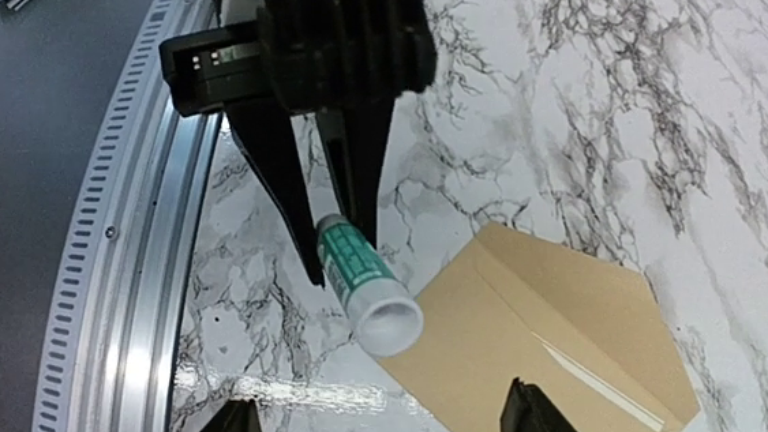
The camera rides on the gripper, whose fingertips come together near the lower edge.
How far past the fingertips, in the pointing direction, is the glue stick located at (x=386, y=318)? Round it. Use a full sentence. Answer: The fingertips would come level with the glue stick located at (x=386, y=318) after a forward move of 4 centimetres.
